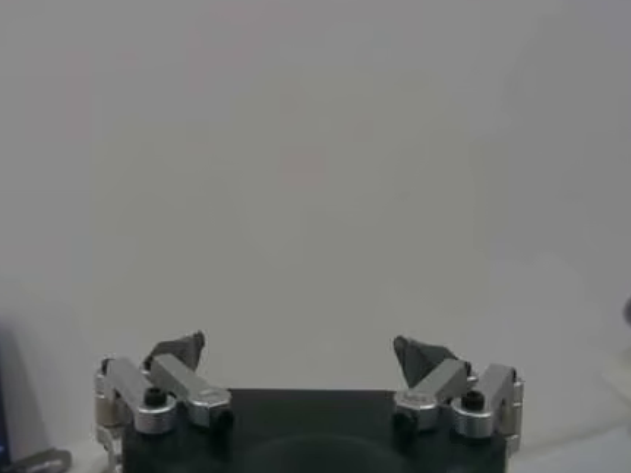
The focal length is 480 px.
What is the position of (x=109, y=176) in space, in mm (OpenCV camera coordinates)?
(-330, -96, 747)

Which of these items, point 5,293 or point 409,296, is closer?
point 409,296

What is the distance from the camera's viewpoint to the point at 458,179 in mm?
685

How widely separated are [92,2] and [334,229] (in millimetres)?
529

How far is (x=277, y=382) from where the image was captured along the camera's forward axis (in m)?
0.722

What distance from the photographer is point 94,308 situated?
0.755m

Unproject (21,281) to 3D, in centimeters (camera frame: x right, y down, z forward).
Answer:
(-49.3, 7.6, 77.1)

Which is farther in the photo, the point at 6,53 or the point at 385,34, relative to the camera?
the point at 6,53

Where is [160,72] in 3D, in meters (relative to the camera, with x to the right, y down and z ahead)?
(-0.242, -0.255, 0.732)

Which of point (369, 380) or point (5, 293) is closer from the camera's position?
point (369, 380)

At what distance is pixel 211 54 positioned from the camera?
0.721 m

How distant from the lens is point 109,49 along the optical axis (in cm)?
74.1

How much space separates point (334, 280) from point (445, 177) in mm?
212

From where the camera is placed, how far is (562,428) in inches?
26.47

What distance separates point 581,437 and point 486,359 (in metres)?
0.151

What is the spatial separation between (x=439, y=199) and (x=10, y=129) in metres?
0.698

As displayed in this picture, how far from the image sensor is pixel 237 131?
71.9cm

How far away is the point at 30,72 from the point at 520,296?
0.833m

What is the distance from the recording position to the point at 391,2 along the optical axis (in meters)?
0.691

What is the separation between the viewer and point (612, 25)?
0.666 metres

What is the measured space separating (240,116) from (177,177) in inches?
5.33
